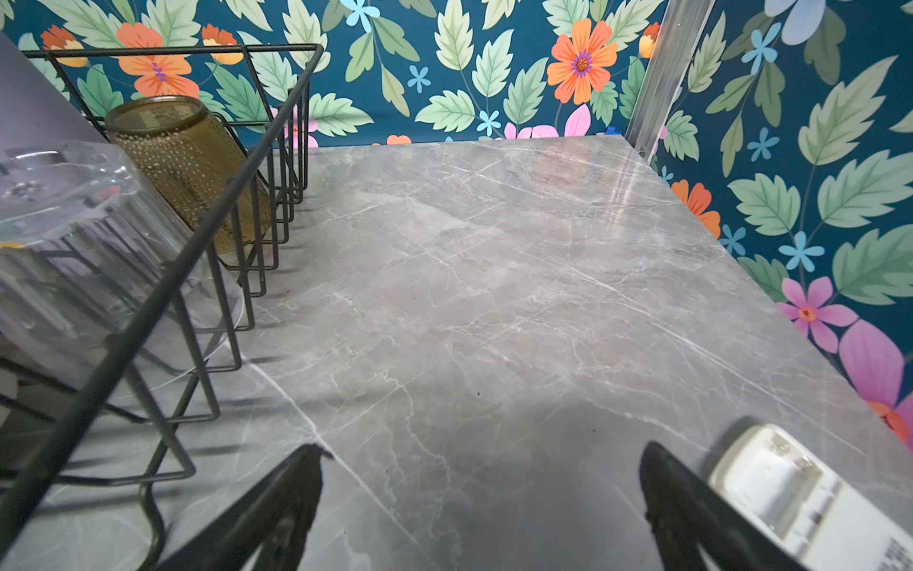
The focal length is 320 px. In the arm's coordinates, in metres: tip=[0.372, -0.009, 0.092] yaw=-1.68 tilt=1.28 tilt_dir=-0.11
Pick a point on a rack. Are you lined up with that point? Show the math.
Rack: at (157, 304)
Going straight down, the gripper lands at: (474, 522)
Offset right in the picture ≈ -0.092 m
Offset up in the picture ≈ 0.029 m
Picture right, in the arm's axes = (cos(yaw), sin(yaw)) = (cos(-1.68), sin(-1.68)) = (-0.109, -0.994)
Picture up, in the arm's axes = (-sin(yaw), cos(yaw)) = (0.994, -0.109)
Move = offset right × picture right + offset up × picture up = -0.092 × (-0.109, -0.994) + 0.029 × (0.994, -0.109) = (0.039, 0.088) m
New position = tip + move = (0.372, -0.009) + (0.039, 0.088) = (0.411, 0.079) m
Length of the move = √(0.039² + 0.088²) = 0.096 m
Lined up (within 0.02 m)? 0.096 ≥ 0.02, so no
